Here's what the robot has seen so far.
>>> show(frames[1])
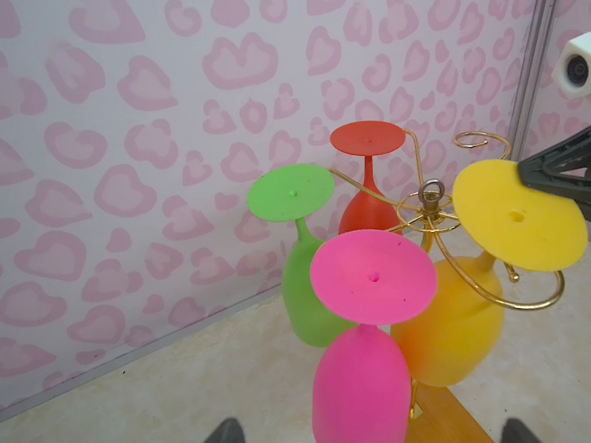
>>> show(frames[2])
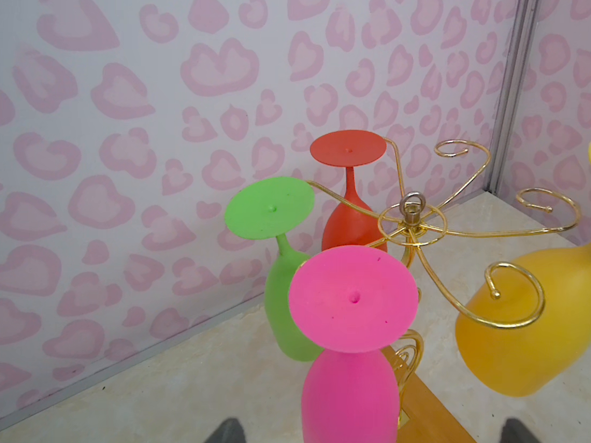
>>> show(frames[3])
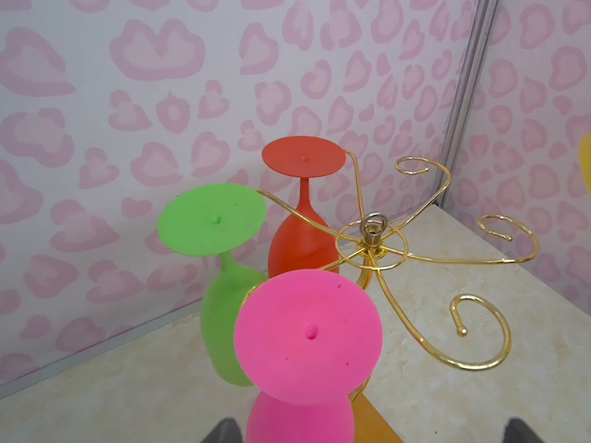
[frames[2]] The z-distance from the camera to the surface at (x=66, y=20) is 17.6 inches.
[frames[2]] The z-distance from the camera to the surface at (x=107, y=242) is 22.4 inches.
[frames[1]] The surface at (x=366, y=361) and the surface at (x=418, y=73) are 21.5 inches apart.
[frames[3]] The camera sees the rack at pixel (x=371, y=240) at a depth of 10.6 inches.
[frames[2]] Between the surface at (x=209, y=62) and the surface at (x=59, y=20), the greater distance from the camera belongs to the surface at (x=209, y=62).
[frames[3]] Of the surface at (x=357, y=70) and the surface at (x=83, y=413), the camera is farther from the surface at (x=357, y=70).
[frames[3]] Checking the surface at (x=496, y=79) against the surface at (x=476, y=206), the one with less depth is the surface at (x=496, y=79).
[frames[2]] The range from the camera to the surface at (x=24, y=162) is 19.3 inches.
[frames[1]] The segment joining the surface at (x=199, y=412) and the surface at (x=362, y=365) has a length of 14.8 inches.
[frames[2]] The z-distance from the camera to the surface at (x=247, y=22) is 20.1 inches.
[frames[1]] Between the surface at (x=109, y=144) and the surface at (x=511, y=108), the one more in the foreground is the surface at (x=109, y=144).
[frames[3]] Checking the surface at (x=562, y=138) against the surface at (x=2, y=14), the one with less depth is the surface at (x=2, y=14).
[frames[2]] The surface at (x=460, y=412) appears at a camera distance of 18.0 inches.
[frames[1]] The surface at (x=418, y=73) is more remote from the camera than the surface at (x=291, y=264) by 10.4 inches.
